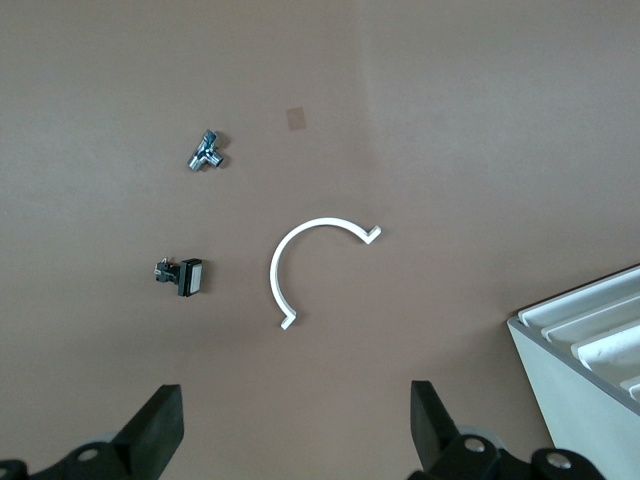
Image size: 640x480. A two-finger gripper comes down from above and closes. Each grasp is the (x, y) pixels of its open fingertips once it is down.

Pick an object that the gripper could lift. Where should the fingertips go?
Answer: [[194, 144], [228, 167]]

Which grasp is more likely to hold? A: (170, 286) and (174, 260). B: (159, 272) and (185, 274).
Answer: A

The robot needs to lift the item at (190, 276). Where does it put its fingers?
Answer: [[183, 302], [187, 247]]

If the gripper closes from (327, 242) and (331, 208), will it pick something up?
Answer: No

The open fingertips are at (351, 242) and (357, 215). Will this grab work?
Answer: Yes

